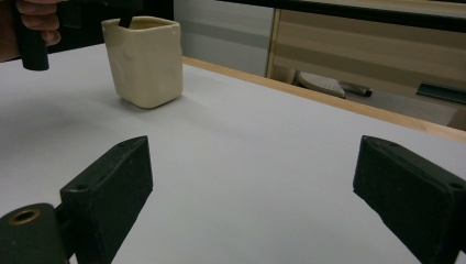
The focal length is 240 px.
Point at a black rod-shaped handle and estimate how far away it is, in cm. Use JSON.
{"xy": [31, 43], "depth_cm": 25.9}
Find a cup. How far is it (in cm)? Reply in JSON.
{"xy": [143, 46], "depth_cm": 28.7}
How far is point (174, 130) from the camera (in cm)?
30.0
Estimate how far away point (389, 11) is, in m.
0.86
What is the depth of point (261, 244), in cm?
17.8
